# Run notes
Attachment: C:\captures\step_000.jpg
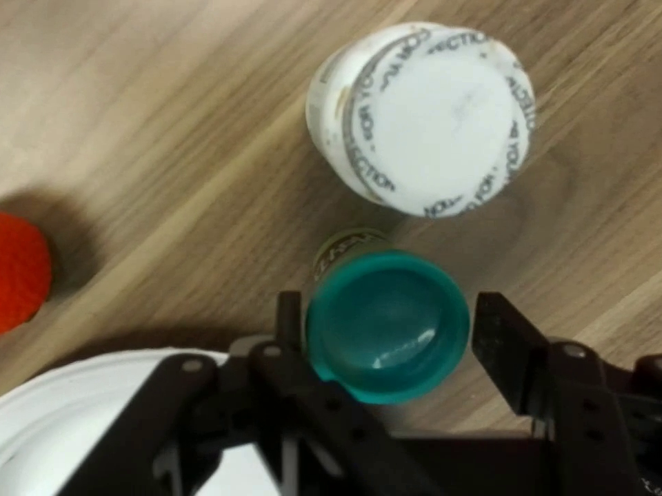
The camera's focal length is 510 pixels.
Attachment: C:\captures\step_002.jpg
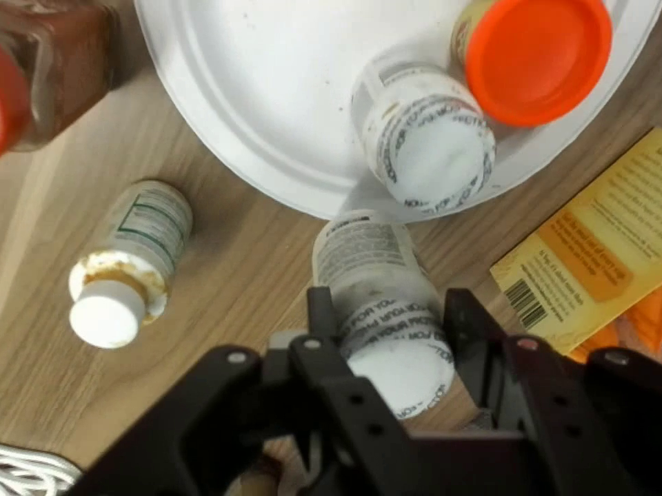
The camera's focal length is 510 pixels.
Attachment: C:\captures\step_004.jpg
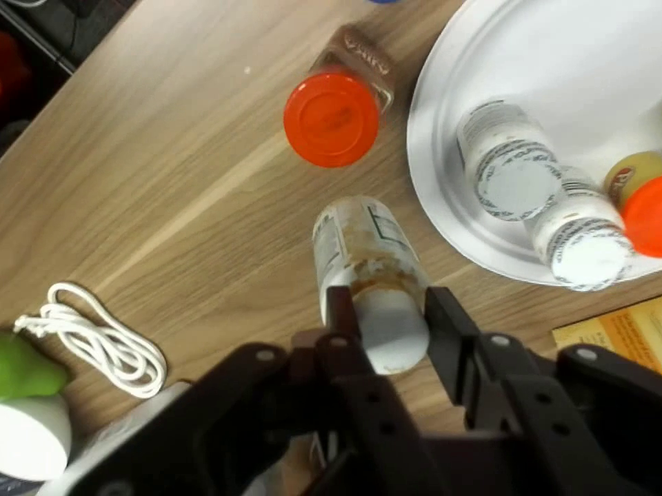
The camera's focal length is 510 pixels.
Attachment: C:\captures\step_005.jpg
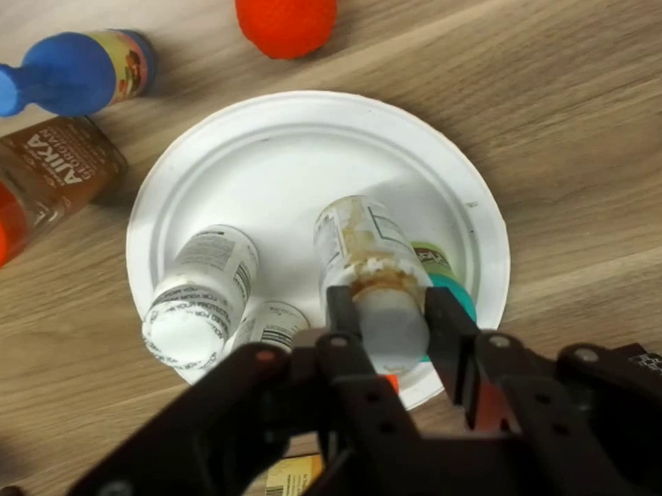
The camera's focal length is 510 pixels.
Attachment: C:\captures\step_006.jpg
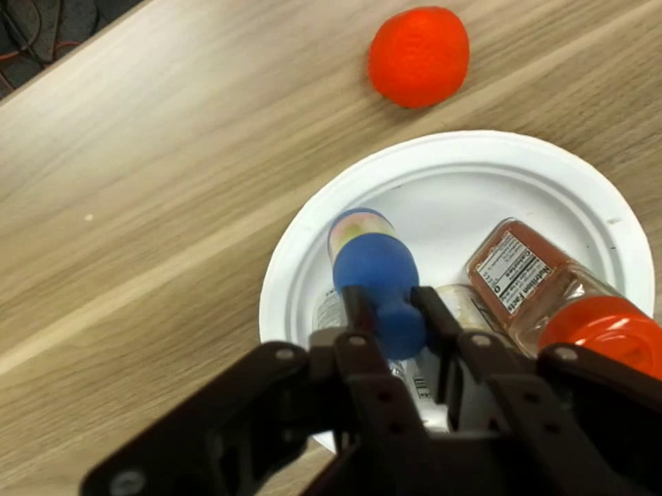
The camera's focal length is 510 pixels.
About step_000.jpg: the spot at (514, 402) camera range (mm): 141
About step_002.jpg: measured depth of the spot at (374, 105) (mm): 195
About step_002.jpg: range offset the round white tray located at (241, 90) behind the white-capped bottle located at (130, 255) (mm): 31
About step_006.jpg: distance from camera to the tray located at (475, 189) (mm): 279
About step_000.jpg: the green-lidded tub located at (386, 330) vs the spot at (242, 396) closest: spot at (242, 396)
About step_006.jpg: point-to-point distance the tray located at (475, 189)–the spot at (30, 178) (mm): 246
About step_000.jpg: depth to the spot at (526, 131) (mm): 111
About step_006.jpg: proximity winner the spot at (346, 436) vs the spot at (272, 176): spot at (346, 436)
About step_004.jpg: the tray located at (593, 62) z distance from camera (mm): 299
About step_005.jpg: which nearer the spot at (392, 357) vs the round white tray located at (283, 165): spot at (392, 357)
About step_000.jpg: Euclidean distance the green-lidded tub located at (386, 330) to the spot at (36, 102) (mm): 144
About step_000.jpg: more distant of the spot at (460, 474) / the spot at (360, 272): spot at (360, 272)
